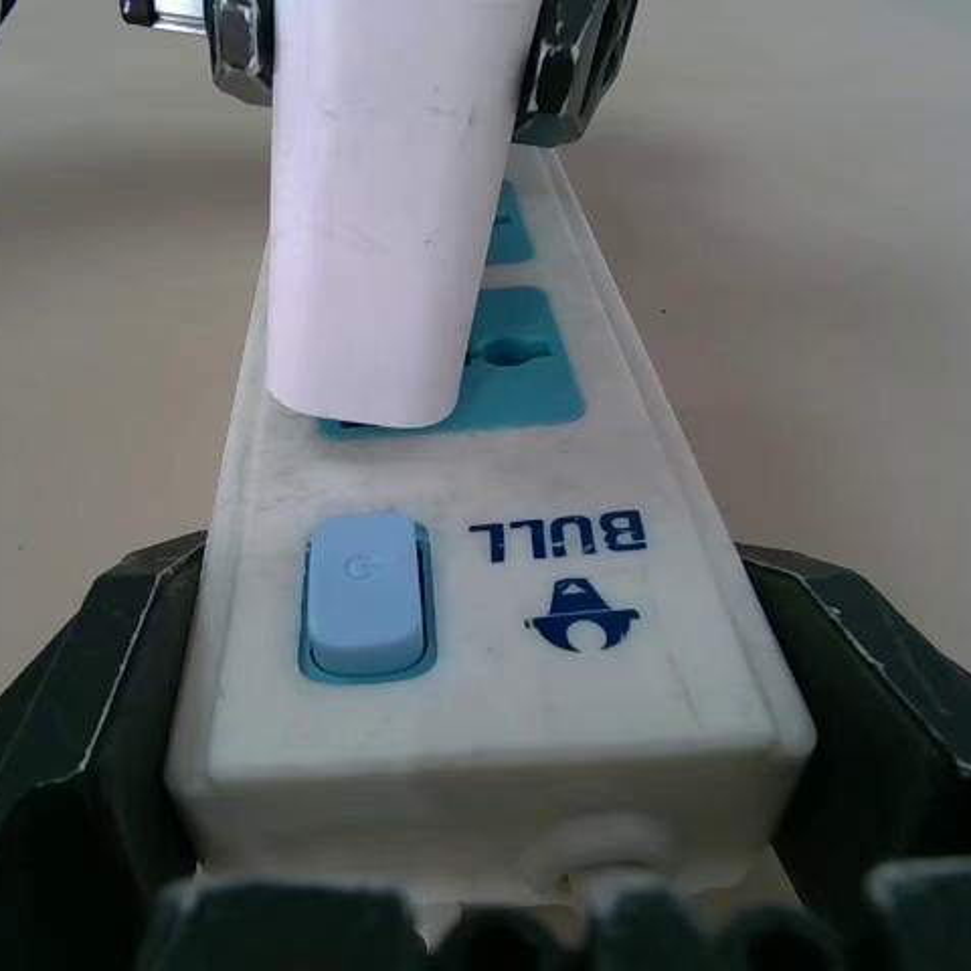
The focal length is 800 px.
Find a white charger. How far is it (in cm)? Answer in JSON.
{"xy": [379, 221], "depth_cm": 8.0}
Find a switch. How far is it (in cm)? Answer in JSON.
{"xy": [361, 593], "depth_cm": 7.5}
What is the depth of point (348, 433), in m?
0.096
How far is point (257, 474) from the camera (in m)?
0.092
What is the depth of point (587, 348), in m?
0.106
